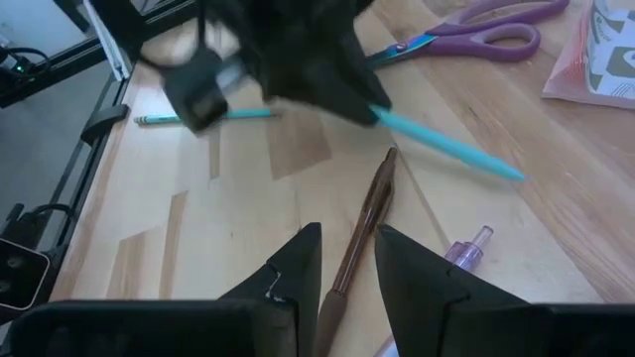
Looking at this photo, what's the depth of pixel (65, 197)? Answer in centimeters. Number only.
31.3
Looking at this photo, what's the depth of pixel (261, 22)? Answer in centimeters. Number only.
18.8
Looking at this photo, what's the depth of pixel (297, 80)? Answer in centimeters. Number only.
20.2
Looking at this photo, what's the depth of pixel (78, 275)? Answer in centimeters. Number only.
24.0
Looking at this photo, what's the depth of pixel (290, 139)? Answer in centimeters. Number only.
25.5
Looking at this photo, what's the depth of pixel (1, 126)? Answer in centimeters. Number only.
49.9
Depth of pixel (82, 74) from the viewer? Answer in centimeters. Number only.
52.3
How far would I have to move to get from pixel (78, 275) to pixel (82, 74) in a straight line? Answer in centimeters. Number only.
42.8
